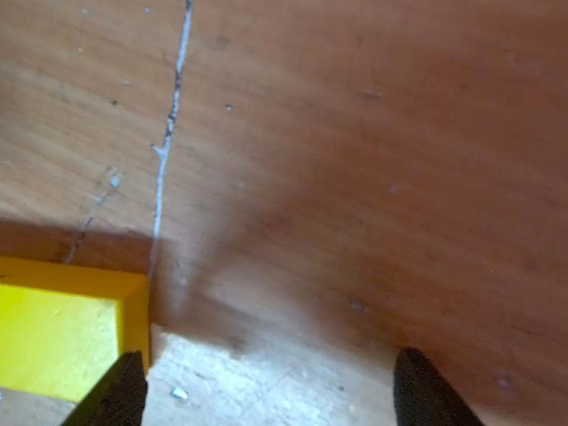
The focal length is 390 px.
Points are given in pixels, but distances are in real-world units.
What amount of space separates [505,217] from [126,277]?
99 millimetres

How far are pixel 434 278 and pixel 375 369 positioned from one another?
0.090 feet

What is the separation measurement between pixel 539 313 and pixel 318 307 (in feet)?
0.17

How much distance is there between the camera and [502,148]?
9.0 cm

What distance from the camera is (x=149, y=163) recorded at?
10.7cm

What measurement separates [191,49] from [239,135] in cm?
2.5

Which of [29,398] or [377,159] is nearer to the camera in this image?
[377,159]

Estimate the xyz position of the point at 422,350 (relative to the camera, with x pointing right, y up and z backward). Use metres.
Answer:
(0.035, -0.031, -0.105)

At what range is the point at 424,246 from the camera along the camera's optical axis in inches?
3.90

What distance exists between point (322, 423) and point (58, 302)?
75 millimetres

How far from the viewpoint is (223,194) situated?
0.10m

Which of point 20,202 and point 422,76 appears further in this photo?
point 20,202

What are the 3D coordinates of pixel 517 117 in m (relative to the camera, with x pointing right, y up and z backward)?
(0.053, 0.021, -0.088)

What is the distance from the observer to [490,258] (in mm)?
97

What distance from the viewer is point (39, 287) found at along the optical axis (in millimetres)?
103

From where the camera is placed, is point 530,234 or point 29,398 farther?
point 29,398

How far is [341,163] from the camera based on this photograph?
0.10 metres

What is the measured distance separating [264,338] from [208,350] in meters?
0.02

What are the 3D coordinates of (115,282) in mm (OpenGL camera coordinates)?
(-45, -17, -107)

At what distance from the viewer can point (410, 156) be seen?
0.09 metres

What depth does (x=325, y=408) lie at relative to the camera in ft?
0.37
